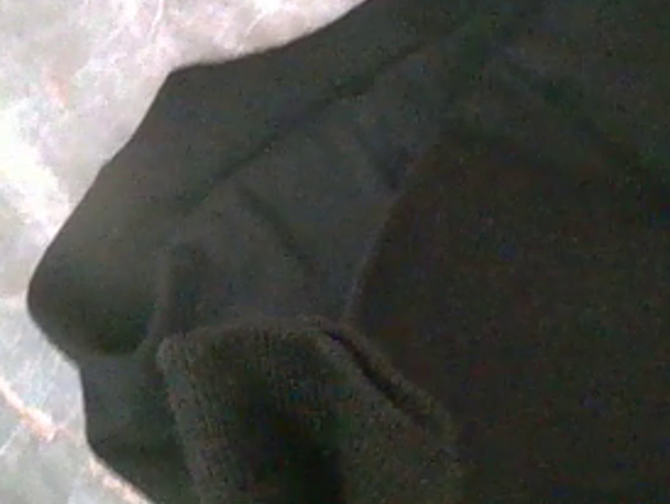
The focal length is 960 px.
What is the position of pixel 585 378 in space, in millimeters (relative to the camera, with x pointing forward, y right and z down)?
(216, 57, 29)

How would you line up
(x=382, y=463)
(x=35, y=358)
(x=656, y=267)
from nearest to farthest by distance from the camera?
(x=382, y=463) < (x=656, y=267) < (x=35, y=358)

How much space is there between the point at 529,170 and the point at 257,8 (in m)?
0.077

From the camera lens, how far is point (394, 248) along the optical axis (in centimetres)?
22.3

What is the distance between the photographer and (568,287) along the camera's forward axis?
0.709 ft

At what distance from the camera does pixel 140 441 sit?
224mm

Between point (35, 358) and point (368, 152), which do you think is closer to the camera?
point (368, 152)

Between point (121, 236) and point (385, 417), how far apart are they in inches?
6.19

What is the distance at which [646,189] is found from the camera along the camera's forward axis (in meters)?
0.213

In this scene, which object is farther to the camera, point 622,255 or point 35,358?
point 35,358

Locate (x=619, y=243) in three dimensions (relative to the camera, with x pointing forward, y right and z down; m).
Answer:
(0.214, 0.064, -0.002)

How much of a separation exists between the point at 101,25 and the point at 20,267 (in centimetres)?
6.5

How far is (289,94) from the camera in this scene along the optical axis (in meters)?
0.229

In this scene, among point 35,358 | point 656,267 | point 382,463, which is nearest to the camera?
point 382,463

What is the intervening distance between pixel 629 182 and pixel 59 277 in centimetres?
13.5

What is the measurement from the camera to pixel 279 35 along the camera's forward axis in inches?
9.22

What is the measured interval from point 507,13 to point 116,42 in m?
0.097

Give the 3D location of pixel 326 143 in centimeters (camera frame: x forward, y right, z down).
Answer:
(22.6, -0.2, -2.5)

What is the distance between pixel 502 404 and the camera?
0.719ft

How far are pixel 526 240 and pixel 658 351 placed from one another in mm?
39

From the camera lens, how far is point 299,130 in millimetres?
227

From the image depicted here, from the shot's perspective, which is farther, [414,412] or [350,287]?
[350,287]

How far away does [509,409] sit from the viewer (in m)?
0.219
